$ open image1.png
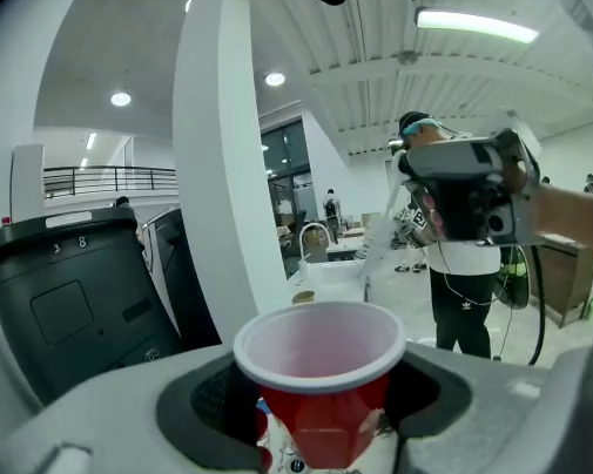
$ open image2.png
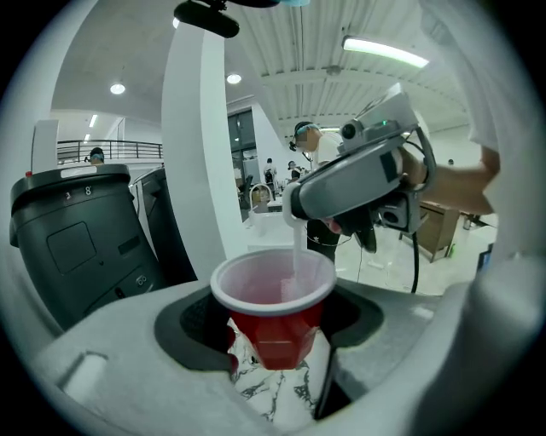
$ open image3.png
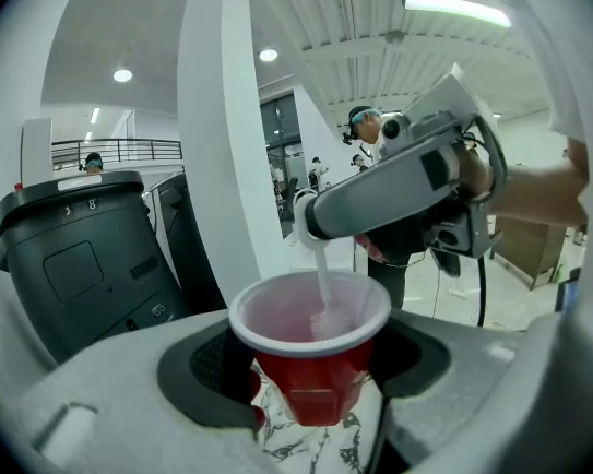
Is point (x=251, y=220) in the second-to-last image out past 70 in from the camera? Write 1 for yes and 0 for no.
0
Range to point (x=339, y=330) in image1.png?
3.3 in.
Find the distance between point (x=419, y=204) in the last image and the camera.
2.7 in.
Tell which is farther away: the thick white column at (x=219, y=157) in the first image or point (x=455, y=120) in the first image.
Point (x=455, y=120) in the first image.
